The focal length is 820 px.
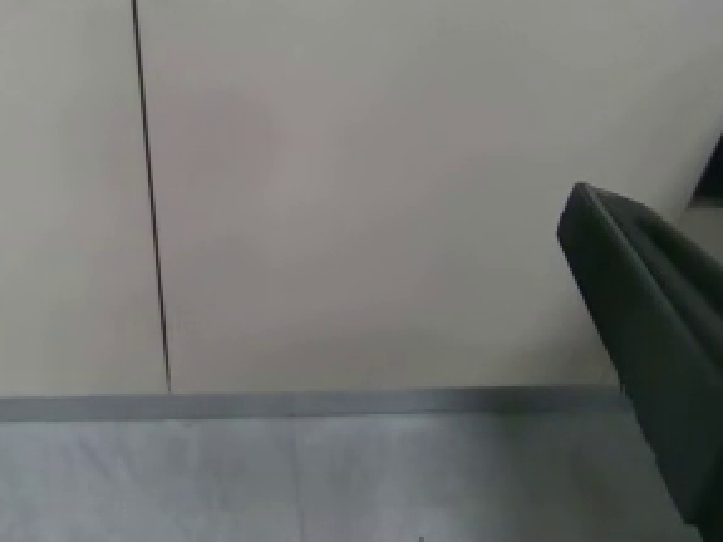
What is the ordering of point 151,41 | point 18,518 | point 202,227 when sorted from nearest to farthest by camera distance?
1. point 151,41
2. point 202,227
3. point 18,518

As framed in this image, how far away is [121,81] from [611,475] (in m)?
0.67

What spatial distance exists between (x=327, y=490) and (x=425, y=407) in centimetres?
15.4

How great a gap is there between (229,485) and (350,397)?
0.552 feet

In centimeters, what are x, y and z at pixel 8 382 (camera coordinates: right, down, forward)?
(-33.7, 10.8, 73.8)

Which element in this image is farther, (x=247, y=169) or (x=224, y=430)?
(x=224, y=430)

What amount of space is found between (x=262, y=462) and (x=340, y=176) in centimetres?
40.0

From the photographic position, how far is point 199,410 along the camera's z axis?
2.998ft

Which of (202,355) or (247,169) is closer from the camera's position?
(247,169)

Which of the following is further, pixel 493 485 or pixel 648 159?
pixel 493 485

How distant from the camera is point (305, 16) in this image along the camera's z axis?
52.0 cm

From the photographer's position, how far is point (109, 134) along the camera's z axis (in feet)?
1.83

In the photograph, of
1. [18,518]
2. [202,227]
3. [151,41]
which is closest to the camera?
[151,41]

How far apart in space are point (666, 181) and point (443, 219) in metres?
0.17

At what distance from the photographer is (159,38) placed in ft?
1.68

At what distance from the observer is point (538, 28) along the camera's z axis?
1.831ft

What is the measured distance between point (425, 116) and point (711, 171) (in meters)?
0.24

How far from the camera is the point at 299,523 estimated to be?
0.84m

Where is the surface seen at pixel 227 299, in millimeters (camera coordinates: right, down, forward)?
(-118, 25, 704)

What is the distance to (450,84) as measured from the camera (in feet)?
1.89

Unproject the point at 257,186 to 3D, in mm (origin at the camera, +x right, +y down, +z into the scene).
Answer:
(-81, -64, 616)

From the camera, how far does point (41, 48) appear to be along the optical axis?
499mm

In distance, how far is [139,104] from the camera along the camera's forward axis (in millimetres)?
543
